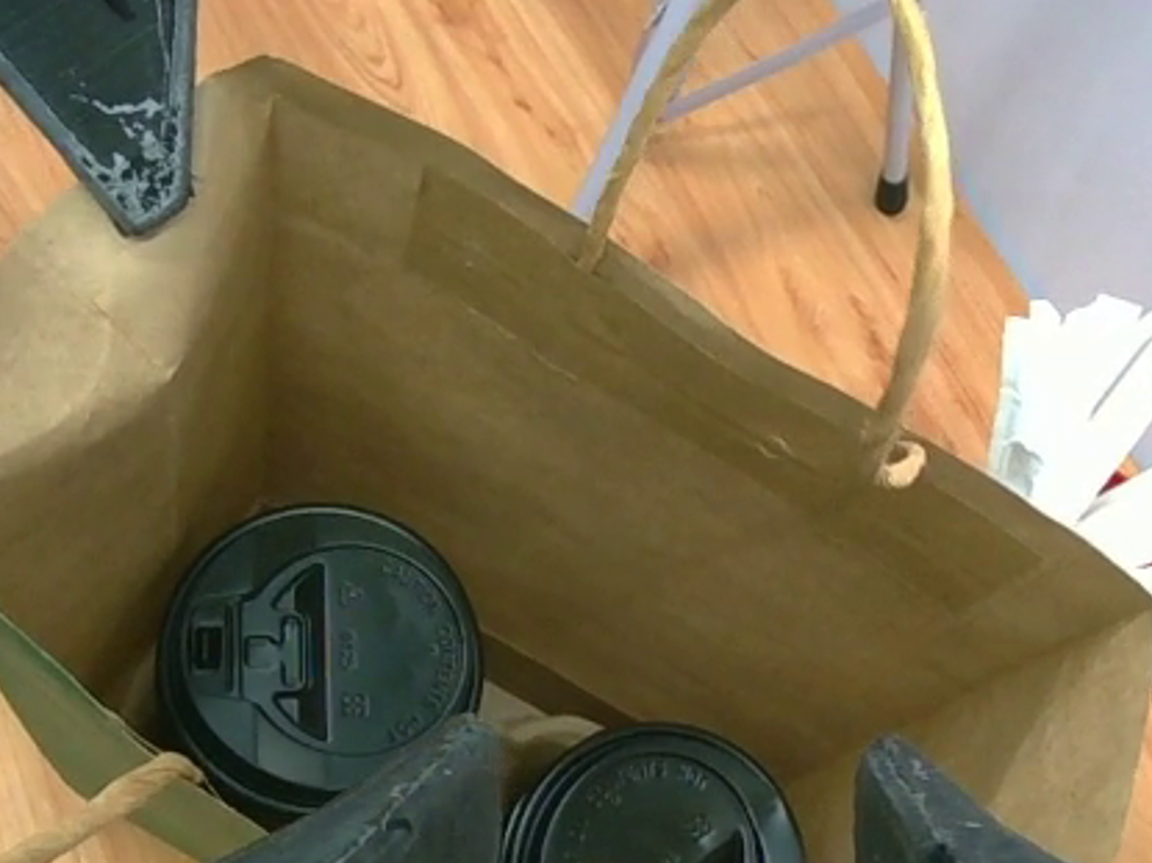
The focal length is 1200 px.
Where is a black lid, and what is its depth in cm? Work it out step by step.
Position in the image: (320, 636)
Endpoints: (176, 733), (442, 561)
Span in pixels = √((442 − 176)² + (733 − 561)²) = 317 px
Physical span ≈ 7.9 cm
Distance from the camera = focal length × physical span ÷ span in pixels = 1200 × 7.9 ÷ 317 = 29.9 cm
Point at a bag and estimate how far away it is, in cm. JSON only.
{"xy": [376, 339], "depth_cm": 27.9}
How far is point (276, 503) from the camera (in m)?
0.342
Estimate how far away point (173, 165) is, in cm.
21.0
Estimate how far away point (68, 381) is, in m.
0.215
